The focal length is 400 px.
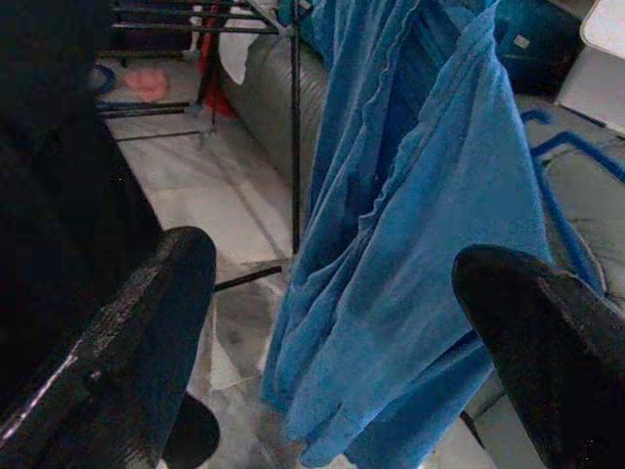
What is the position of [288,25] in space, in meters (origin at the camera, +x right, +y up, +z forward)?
(-0.056, 0.422, 0.803)

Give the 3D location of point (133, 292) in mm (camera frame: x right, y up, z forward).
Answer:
(-31, -10, 68)

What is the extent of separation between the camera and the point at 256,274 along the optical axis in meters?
0.955

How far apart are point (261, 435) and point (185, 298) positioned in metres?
0.775

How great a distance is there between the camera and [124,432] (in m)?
0.061

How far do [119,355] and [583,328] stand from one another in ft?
0.234

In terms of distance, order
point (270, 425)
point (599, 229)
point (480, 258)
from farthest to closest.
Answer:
point (270, 425) → point (599, 229) → point (480, 258)

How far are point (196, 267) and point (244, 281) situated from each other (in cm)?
86.7

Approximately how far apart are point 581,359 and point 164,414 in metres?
0.071

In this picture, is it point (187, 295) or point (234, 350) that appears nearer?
point (187, 295)

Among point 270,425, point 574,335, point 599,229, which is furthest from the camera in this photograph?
point 270,425

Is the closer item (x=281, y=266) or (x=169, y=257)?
(x=169, y=257)

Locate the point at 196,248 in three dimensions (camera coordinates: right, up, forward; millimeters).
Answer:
(-26, -3, 88)

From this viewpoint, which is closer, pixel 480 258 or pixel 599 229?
pixel 480 258

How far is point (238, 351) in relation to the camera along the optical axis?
33.27 inches

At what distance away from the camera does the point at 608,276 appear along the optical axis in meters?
0.523

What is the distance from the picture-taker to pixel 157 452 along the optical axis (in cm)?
7.2

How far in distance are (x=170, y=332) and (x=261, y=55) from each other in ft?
3.498

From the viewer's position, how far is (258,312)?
0.909 meters

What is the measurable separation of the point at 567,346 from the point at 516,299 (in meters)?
0.015

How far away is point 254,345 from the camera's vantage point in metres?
0.860

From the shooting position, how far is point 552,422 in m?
0.069

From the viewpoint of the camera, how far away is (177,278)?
0.076m
